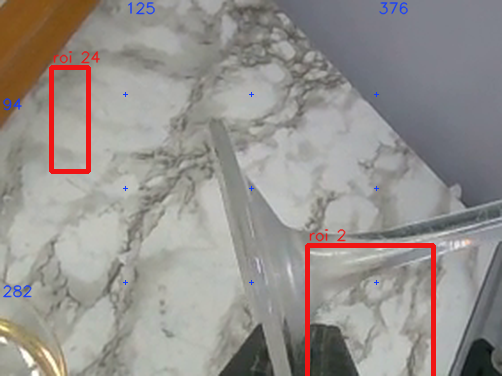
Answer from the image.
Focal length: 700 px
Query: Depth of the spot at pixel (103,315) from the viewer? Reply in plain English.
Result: I'd say 508 mm.
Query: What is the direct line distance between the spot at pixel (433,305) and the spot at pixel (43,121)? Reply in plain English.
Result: Roughly 414 mm.
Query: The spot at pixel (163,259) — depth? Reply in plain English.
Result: That's 558 mm.
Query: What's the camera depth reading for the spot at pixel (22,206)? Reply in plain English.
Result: The depth is 516 mm.
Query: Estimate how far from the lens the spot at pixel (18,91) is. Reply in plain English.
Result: About 536 mm.
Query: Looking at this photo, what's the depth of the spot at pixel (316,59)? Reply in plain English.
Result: The depth is 786 mm.
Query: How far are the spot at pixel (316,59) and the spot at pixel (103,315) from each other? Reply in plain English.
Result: About 405 mm apart.
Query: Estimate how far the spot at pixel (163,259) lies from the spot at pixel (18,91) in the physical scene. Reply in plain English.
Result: They're about 163 mm apart.
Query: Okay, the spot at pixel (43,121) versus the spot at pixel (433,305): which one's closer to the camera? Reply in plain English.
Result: The spot at pixel (43,121) is closer to the camera.
